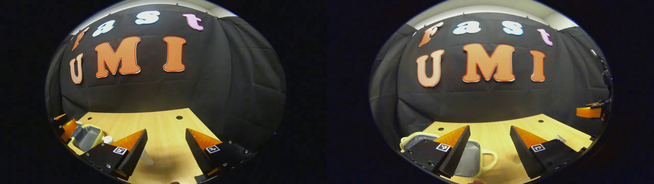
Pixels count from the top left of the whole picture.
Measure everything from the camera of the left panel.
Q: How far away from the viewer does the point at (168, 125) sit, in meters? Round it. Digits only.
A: 0.51
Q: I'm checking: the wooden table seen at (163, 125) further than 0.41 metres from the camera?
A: Yes.
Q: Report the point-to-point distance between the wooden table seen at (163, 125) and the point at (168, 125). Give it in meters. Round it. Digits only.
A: 0.03
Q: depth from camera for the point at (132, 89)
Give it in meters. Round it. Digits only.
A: 0.57
